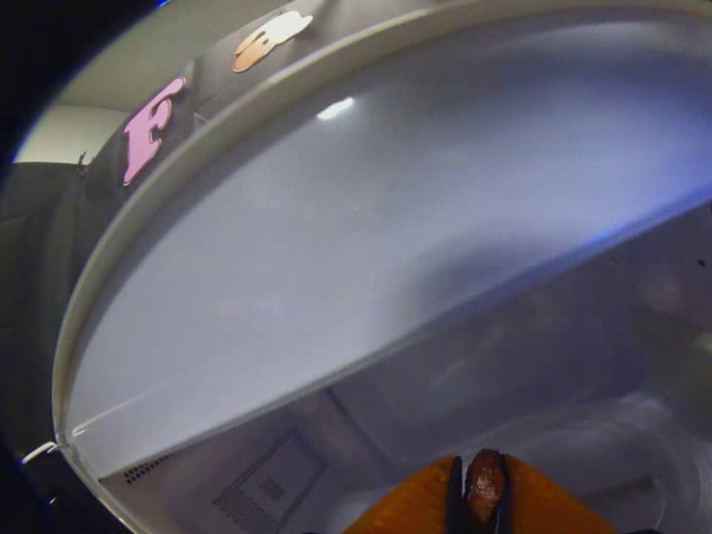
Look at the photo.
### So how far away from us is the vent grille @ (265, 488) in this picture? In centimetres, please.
~19 centimetres.

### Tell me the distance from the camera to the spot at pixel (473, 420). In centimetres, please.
~25 centimetres.

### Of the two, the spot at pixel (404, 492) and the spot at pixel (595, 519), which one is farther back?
The spot at pixel (404, 492).

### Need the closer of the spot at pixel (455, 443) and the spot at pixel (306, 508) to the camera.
The spot at pixel (306, 508).

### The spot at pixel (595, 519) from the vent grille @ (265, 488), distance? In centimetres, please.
~22 centimetres.

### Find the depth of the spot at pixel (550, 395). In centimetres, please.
~23 centimetres.

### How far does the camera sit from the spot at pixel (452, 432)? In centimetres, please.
~26 centimetres.

